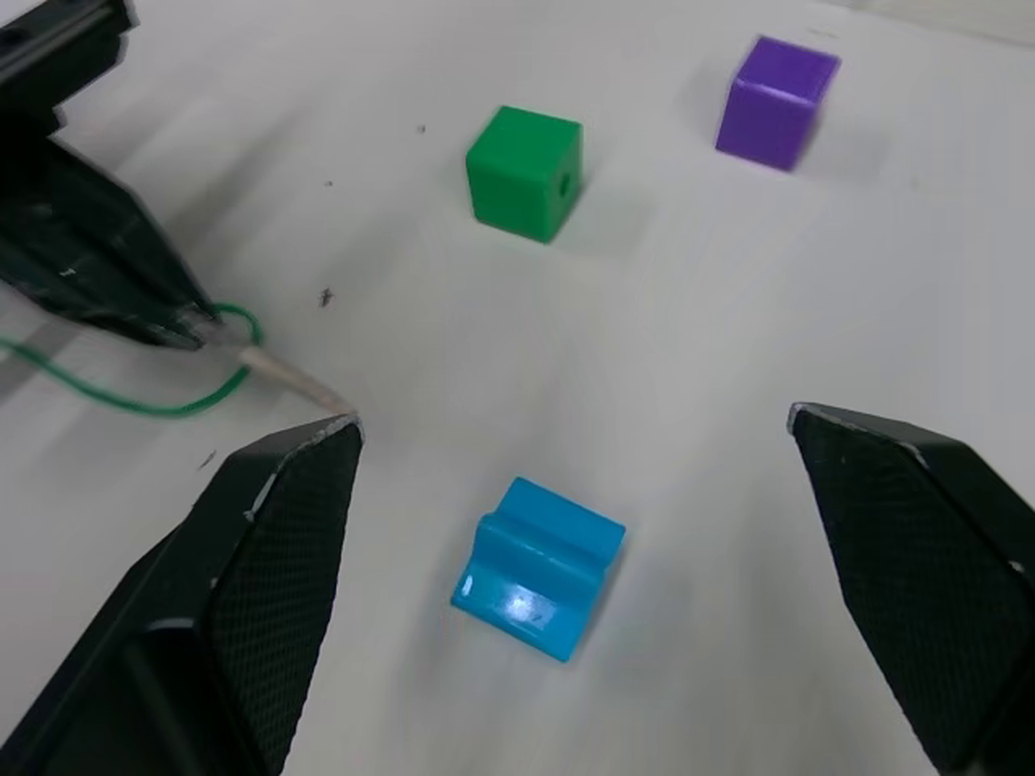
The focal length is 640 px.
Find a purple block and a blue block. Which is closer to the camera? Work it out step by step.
Purple block: at (778, 89), depth ≈ 21.0 cm
Blue block: at (544, 550), depth ≈ 14.4 cm
Compare the depths: 14.4 < 21.0
Answer: blue block
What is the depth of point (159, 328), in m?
0.16
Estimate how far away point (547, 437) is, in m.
0.18
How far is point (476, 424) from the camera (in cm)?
18.4
